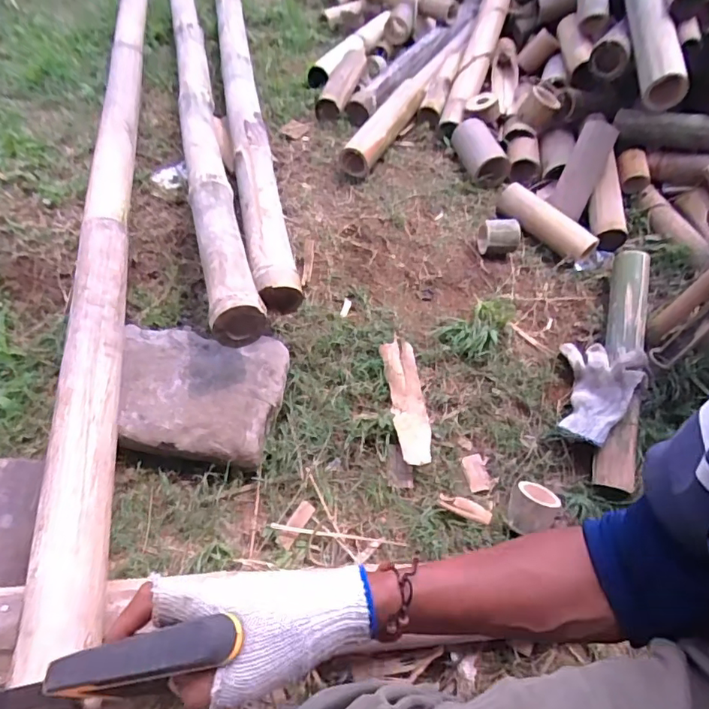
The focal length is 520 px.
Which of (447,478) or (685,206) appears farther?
(685,206)

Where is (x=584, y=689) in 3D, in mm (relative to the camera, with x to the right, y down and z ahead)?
(109, 158, 247)

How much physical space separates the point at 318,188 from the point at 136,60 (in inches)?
22.73

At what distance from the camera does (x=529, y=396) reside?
2.736 ft

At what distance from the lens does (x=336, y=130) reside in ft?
3.882

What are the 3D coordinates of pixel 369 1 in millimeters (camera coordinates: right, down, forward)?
(48, -1106, 1636)

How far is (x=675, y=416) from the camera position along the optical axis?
82.4cm

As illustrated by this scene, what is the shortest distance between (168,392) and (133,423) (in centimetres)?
6.2

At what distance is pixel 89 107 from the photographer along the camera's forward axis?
1200 mm

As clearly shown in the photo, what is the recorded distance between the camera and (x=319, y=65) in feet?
4.417

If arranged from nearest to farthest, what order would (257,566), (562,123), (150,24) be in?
(257,566) < (562,123) < (150,24)

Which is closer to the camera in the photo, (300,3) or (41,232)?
(41,232)

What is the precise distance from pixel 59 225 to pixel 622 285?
0.982 m

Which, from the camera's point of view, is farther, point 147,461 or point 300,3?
point 300,3

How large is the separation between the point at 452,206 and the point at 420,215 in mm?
71

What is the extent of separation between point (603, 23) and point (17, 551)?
1.410 metres

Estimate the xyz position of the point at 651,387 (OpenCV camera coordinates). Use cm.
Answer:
(47.2, 5.3, 82.9)

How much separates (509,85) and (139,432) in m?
1.045

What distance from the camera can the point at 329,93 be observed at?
47.23 inches

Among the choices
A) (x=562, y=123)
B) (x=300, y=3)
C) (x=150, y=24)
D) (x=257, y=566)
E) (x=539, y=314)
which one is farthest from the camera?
(x=300, y=3)

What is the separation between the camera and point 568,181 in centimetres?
99.3

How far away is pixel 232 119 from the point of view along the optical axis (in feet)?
3.448

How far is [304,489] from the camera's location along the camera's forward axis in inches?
29.51
